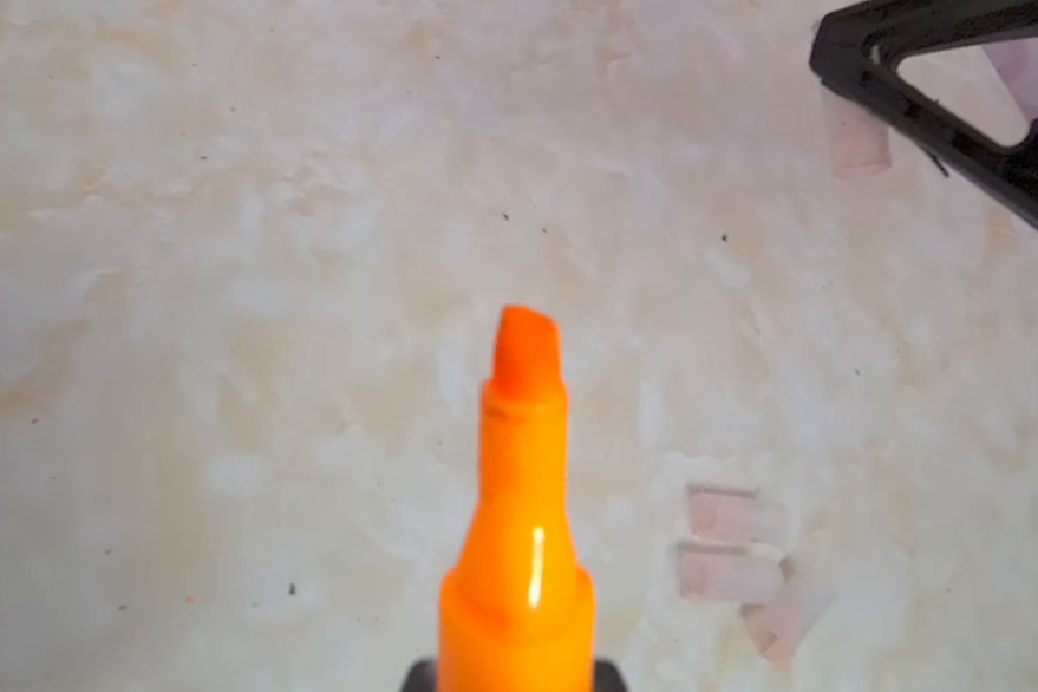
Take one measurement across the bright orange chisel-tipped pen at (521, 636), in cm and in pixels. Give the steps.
Real span ≈ 1.4 cm
Endpoints: (441, 633), (593, 639)
Apparent span = √((593 − 441)² + (639 − 633)²) = 152 px
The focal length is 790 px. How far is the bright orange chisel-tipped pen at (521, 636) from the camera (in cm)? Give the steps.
Depth = focal length × real span ÷ apparent span = 790 × 1.4 ÷ 152 = 7.3 cm
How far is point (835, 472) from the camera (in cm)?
34.1
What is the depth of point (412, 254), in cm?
28.3
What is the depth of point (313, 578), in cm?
22.5
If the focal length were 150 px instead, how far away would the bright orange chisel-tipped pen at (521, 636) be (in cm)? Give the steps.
Depth = focal length × real span ÷ apparent span = 150 × 1.4 ÷ 152 = 1.4 cm
